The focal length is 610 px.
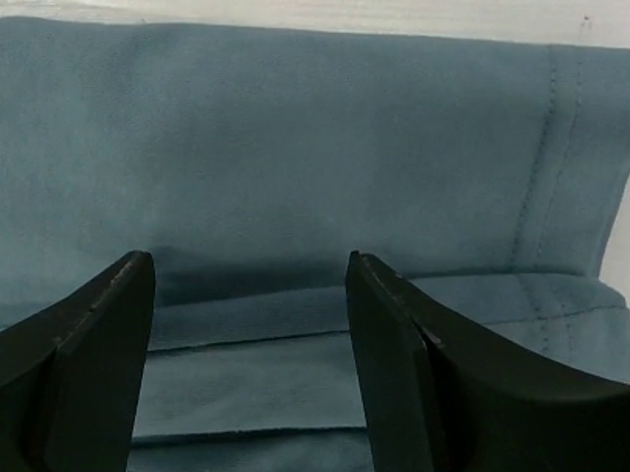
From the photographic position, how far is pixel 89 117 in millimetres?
146

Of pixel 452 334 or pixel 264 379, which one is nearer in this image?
pixel 452 334

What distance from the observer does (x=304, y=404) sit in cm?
16.6

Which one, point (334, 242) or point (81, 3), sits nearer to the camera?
point (81, 3)

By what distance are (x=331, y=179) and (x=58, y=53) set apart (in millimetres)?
76

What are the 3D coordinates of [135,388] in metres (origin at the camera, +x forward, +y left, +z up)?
(0.129, 0.038, -0.032)

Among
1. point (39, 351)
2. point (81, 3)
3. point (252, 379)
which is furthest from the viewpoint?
point (252, 379)

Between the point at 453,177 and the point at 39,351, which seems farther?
the point at 453,177

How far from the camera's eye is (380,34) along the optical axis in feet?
0.508

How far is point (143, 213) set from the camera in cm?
15.6

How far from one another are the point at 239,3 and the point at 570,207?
0.105 m

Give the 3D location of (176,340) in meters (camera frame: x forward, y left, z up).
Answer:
(0.158, 0.036, -0.027)

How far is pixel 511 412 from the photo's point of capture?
58 mm

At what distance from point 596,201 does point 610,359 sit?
4.3 cm

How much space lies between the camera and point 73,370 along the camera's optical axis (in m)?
0.085

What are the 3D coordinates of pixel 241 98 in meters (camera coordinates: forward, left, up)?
(0.152, 0.019, 0.035)

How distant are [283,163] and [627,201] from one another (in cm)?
10.0

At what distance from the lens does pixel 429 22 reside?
15.7 cm

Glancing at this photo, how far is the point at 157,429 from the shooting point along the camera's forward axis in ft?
0.526

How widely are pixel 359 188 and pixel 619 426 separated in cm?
12.1

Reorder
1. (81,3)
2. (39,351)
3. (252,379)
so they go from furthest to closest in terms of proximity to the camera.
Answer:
(252,379) > (81,3) > (39,351)

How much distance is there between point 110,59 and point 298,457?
0.115 meters

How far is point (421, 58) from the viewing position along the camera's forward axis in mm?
158
